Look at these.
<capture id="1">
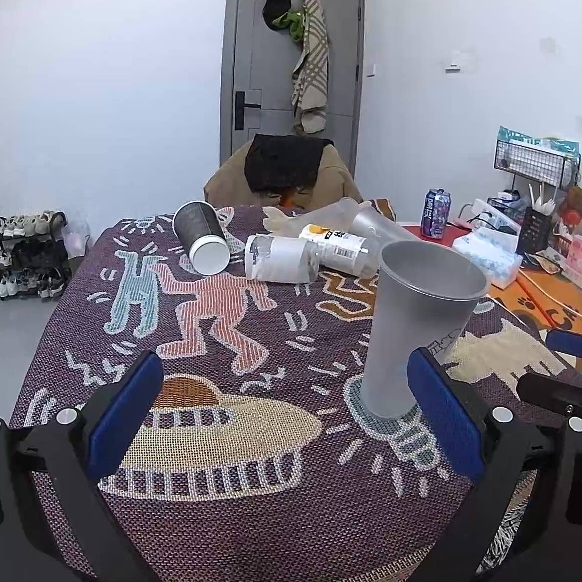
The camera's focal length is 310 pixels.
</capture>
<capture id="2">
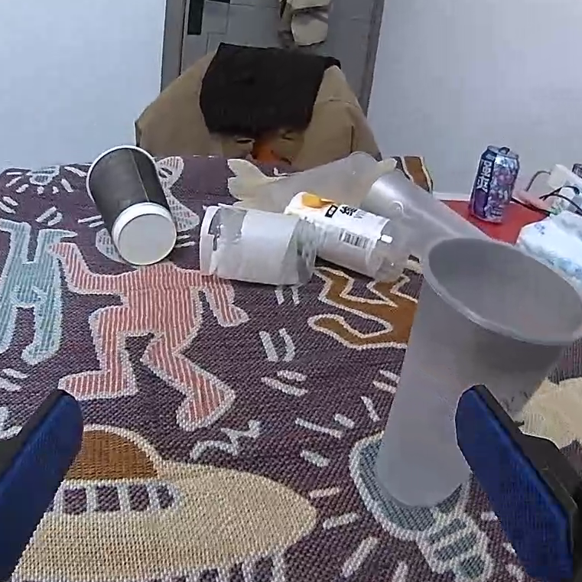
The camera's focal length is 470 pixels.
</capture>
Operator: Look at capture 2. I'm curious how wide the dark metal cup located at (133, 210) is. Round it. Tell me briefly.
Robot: About 7 cm across.
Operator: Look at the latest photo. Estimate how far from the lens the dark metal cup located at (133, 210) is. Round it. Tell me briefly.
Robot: 43 cm.
